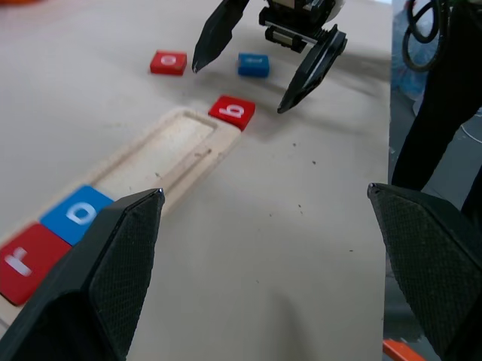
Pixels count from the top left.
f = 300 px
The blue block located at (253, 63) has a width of 3.1 centimetres.
